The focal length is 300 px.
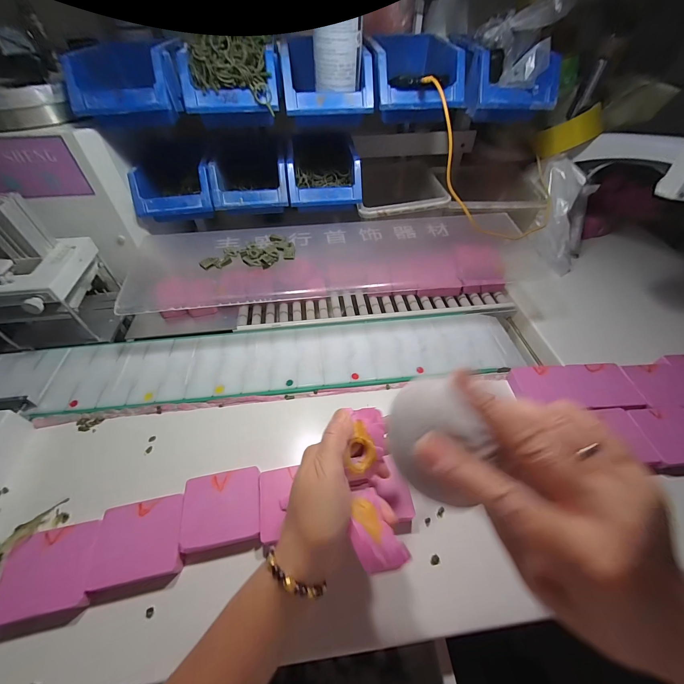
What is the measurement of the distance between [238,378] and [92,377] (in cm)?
20.9

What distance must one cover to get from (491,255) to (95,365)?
0.673m

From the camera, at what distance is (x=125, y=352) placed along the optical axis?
18.25 inches

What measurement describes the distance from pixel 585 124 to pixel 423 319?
44.1cm

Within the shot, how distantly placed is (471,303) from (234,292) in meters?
0.429

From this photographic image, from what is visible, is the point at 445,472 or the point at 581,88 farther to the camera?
the point at 581,88

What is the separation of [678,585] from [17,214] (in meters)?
0.722

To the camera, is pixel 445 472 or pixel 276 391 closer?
pixel 445 472

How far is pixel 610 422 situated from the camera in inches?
15.13

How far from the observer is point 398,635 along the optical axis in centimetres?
26.9

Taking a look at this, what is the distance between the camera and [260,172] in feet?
1.957

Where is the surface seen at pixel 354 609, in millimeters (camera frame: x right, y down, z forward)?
(11, 243, 276)

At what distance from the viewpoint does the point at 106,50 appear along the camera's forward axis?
440mm

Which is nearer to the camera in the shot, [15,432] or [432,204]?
[15,432]

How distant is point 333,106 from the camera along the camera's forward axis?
0.420 metres

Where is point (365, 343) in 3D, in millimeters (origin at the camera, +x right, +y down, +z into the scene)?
(37, 2, 478)

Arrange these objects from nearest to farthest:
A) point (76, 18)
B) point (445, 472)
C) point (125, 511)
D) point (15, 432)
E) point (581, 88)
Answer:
point (445, 472)
point (125, 511)
point (15, 432)
point (581, 88)
point (76, 18)

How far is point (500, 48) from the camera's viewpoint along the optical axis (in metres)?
0.450

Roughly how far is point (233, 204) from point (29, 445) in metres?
0.430

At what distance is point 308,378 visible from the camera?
0.434m

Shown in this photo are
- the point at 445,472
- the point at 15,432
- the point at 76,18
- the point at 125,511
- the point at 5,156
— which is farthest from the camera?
the point at 76,18

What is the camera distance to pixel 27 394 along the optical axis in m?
0.410

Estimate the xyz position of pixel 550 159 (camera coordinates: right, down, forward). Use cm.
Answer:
(38.3, -33.5, 55.9)
